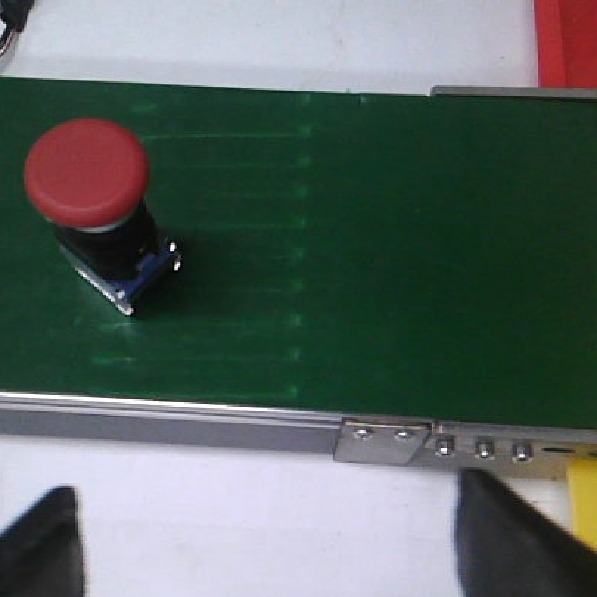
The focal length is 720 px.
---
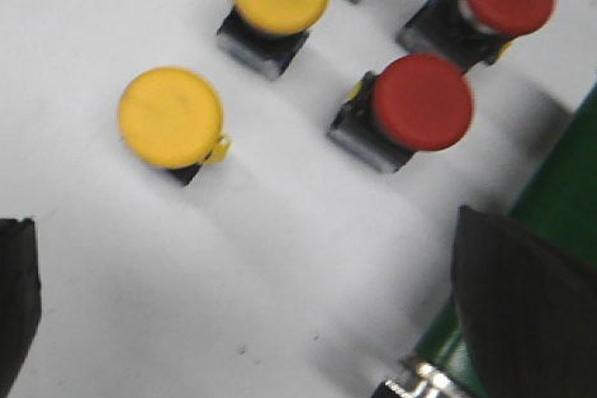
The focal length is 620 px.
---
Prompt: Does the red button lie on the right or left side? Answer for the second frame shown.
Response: right

